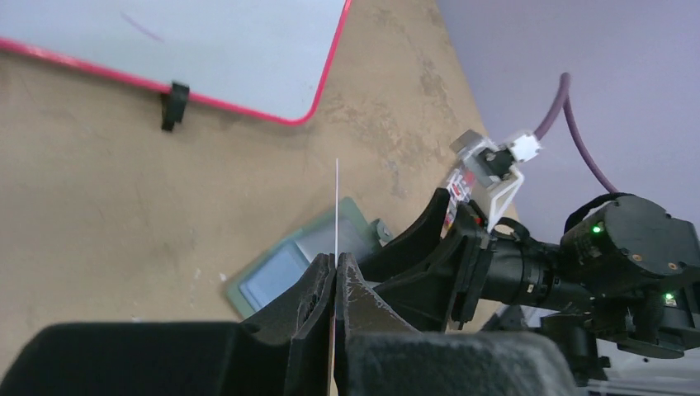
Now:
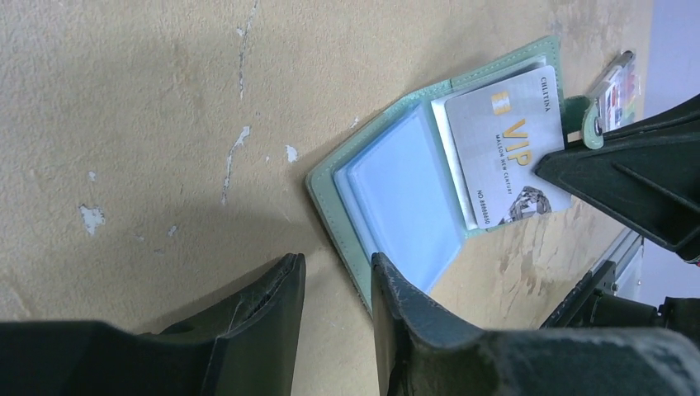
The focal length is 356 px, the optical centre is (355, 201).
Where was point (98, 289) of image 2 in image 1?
hidden
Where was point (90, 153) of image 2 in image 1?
[135, 296]
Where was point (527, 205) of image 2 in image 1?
hidden
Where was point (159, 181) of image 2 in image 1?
[163, 302]
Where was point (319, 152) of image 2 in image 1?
[238, 274]
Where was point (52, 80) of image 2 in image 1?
[121, 271]
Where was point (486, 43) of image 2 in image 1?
[335, 191]
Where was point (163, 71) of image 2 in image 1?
[161, 257]
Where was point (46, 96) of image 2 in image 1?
[120, 277]
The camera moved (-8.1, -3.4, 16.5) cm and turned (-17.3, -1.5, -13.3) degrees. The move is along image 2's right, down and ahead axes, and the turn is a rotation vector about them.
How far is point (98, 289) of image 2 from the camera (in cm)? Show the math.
Match in image 1: hidden, so can't triangulate
Estimated depth ≈ 10.7 cm
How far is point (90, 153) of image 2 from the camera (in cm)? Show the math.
Match in image 1: (135, 296)
Lens distortion: small
Corrected for the turn = (135, 296) rotated by (17.3, 1.5, 13.3) degrees = (147, 137)
Shift in x = 147 - 90 = 57 px
Pixels from centre = 147 - 355 = -208 px
Depth = (focal length · move right - pixels from centre · move ahead) / shift = (356 · (-8.1) - (-208) · 16.5) / 57 = (-2883.6 - (-3432)) / 57 = 548.4 / 57 = 9.6 cm
